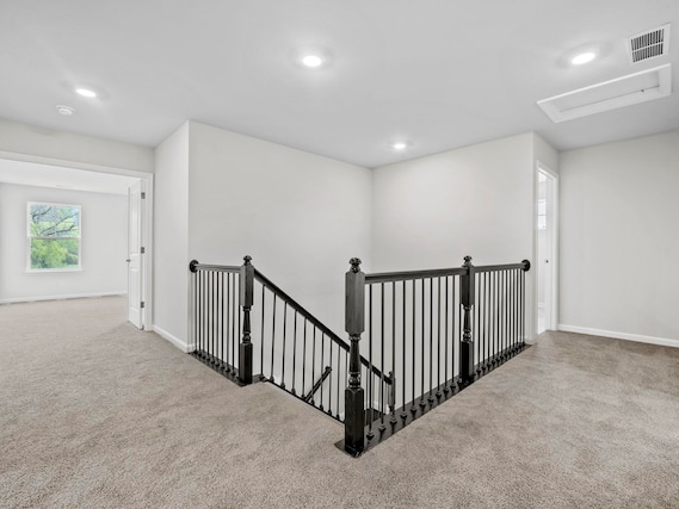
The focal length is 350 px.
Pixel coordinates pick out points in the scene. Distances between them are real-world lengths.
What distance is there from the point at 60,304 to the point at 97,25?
639 centimetres

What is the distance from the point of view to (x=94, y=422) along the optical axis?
2097 mm

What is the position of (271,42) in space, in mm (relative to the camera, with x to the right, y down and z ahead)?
(-429, -1342, 2193)

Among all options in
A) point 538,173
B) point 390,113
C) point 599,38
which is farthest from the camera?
point 538,173

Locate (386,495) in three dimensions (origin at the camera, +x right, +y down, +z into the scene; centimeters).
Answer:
(20, 101, 145)

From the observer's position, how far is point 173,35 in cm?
213

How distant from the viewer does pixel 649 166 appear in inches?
151

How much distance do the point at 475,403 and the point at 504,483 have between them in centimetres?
80

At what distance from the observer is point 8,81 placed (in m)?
2.70

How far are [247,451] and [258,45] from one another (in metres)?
2.40

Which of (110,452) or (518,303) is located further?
(518,303)

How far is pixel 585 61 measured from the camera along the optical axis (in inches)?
93.8

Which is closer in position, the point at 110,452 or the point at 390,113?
the point at 110,452

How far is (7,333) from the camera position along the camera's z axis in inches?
169

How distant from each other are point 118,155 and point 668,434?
544 cm

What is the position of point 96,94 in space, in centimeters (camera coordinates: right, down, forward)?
(-204, -134, 292)

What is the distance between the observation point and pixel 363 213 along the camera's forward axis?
550cm

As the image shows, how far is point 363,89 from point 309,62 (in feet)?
1.92

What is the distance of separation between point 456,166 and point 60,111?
4.27m

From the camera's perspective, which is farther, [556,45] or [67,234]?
[67,234]

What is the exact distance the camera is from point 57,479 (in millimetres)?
1573

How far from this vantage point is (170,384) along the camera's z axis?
268 centimetres

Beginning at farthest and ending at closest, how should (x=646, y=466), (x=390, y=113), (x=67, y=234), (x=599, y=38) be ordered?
(x=67, y=234) > (x=390, y=113) > (x=599, y=38) > (x=646, y=466)
